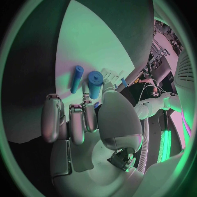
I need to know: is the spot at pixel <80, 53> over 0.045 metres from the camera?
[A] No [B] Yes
[B]
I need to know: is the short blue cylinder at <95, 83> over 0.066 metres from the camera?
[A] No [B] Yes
[B]
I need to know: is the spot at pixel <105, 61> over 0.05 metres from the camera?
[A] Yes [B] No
[A]
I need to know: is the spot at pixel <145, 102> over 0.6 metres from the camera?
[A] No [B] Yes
[A]
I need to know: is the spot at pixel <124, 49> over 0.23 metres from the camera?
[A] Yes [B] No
[B]
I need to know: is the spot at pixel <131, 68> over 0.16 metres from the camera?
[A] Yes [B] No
[A]
